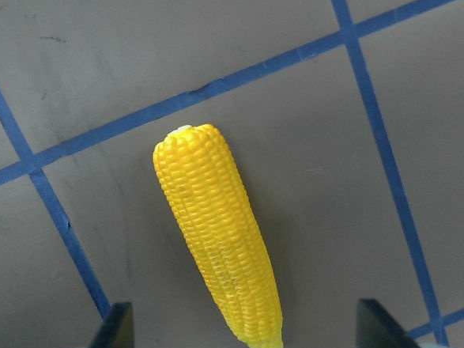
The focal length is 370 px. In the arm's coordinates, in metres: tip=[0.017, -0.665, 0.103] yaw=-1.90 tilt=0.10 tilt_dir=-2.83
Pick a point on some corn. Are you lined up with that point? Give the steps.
Corn: at (216, 240)
Where the gripper would land: (226, 250)
Error right in the picture ≈ -0.006 m
Error up in the picture ≈ 0.006 m
Picture right, in the arm's axes = (cos(yaw), sin(yaw)) = (cos(-1.90), sin(-1.90)) = (-0.323, -0.946)
Picture up, in the arm's axes = (-sin(yaw), cos(yaw)) = (0.946, -0.323)
Move = error right × picture right + error up × picture up = -0.006 × (-0.323, -0.946) + 0.006 × (0.946, -0.323) = (0.008, 0.004) m
New position = tip + move = (0.017, -0.665) + (0.008, 0.004) = (0.025, -0.661) m
Length of the move = √(0.008² + 0.004²) = 0.009 m
Lined up (within 0.02 m)? 0.009 < 0.02, so yes
